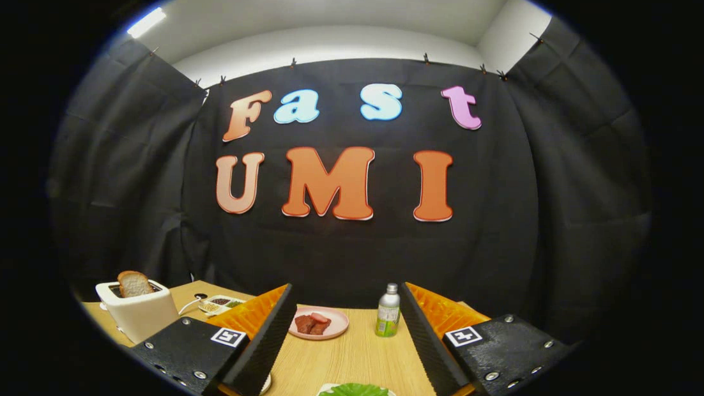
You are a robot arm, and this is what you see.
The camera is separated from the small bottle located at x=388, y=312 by 44.4 cm.
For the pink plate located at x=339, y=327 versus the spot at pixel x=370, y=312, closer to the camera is the pink plate located at x=339, y=327.
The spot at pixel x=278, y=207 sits 85.7 cm from the camera.
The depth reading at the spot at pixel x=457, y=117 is 80.3 cm.
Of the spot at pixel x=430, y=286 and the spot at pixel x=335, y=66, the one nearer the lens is the spot at pixel x=430, y=286.
